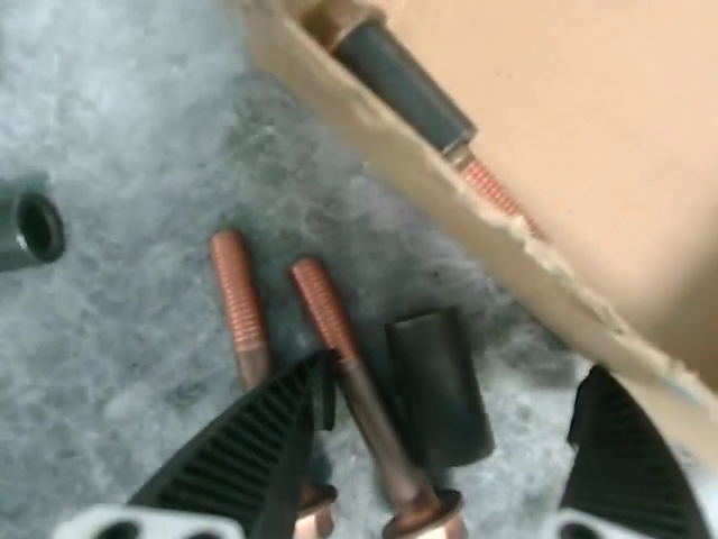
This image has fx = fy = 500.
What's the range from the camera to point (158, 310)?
13.1 centimeters, roughly.
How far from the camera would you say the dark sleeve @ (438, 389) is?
Approximately 11.8 centimeters.
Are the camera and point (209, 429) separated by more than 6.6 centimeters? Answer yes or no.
yes
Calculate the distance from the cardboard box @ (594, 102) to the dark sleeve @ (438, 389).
They're about 8.6 centimeters apart.
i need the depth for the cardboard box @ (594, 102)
The camera is 13.6 centimeters from the cardboard box @ (594, 102).
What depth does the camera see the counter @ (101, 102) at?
Roughly 13.5 centimeters.
